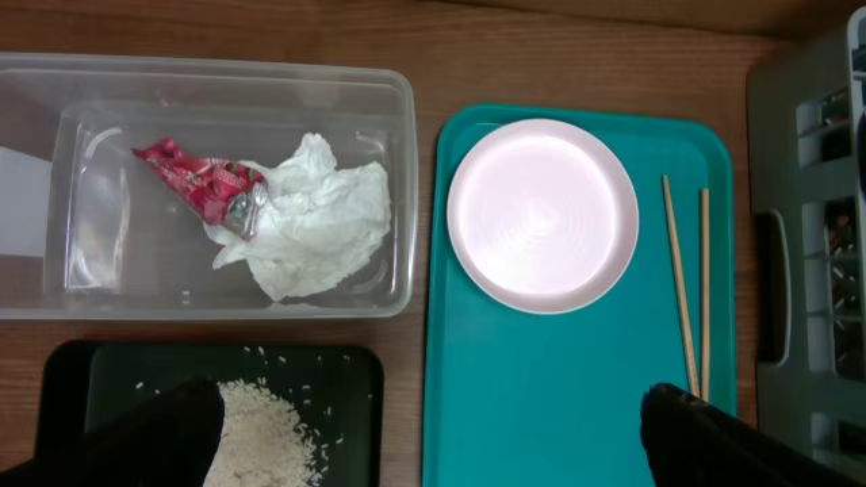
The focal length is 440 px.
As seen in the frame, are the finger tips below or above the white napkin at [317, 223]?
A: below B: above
A: below
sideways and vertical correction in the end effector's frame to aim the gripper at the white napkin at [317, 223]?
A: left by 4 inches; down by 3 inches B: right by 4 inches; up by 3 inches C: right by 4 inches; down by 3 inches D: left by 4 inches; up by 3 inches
A: left by 4 inches; down by 3 inches
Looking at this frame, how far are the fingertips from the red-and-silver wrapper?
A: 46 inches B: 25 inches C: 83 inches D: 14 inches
D: 14 inches
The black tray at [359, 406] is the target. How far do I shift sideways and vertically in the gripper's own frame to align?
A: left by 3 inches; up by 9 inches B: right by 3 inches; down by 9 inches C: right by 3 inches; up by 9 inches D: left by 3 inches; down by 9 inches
D: left by 3 inches; down by 9 inches
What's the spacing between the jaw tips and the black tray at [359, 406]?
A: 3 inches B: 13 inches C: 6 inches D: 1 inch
B: 13 inches
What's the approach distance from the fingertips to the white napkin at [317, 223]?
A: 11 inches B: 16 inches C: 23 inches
A: 11 inches
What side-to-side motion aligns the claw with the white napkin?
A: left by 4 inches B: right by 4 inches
A: left by 4 inches
